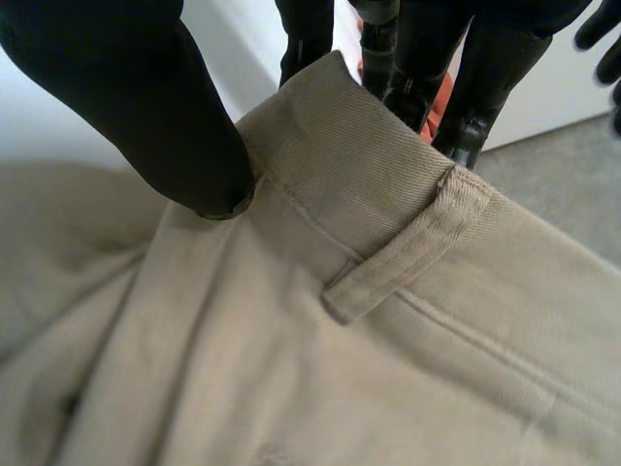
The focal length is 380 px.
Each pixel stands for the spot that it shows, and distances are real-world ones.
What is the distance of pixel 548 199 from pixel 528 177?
0.07m

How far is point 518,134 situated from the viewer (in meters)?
0.77

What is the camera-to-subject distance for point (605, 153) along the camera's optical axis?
679 mm

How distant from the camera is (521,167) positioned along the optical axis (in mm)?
760

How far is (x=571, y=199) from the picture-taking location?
66.9 centimetres

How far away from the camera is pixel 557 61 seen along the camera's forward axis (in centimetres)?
66.2

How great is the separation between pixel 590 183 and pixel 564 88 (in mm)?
183

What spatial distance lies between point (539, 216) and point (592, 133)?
0.20m

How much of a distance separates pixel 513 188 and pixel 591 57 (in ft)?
0.82

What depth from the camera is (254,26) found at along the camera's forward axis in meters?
0.33

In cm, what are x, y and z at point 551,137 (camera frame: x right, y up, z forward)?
(48.9, 18.5, 75.8)

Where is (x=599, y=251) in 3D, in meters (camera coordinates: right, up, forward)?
(0.461, -0.035, 0.598)

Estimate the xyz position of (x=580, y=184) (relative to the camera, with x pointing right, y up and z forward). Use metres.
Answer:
(0.486, 0.080, 0.673)

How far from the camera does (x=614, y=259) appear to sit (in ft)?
1.90

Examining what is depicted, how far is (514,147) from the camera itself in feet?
2.61

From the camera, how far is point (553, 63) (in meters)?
0.67
